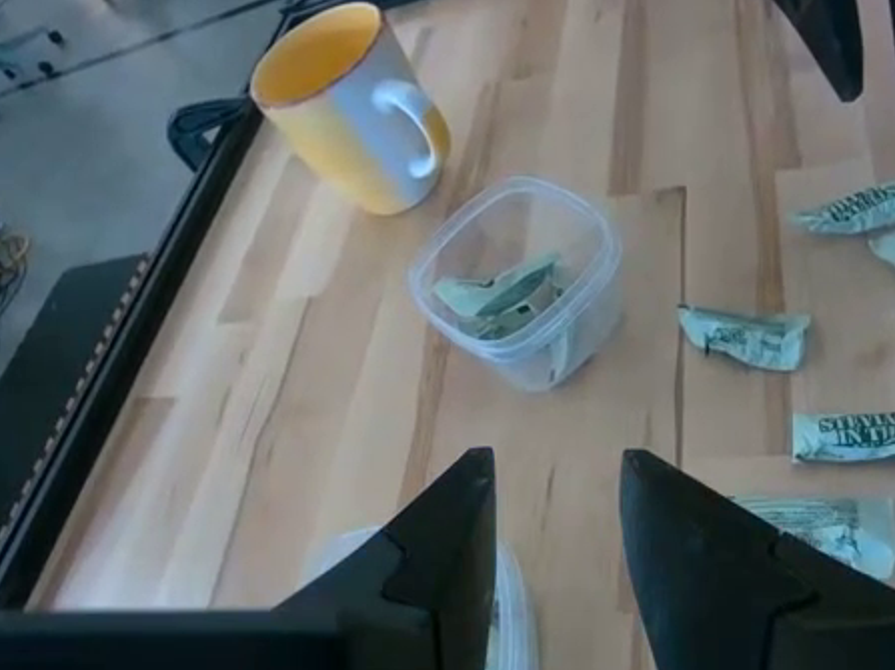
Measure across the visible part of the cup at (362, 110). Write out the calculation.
Real span ≈ 8.0 cm
Edges: (294, 152), (414, 80)
Span in the image = √((414 - 294)² + (152 - 80)²) = 140 px
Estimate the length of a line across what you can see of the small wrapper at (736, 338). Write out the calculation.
Real span ≈ 4.7 cm
Edges: (687, 335), (803, 343)
Span in the image = √((803 - 687)² + (343 - 335)²) = 116 px
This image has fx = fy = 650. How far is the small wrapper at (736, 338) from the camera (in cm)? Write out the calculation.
Distance from the camera = focal length · real span / span in the image = 650 · 4.7 / 116 = 26.3 cm
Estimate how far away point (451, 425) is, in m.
0.319
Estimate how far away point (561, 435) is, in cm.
29.4
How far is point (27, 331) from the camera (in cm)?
226.2
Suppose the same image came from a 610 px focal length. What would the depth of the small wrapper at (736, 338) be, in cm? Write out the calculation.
Distance from the camera = focal length · real span / span in the image = 610 · 4.7 / 116 = 24.7 cm
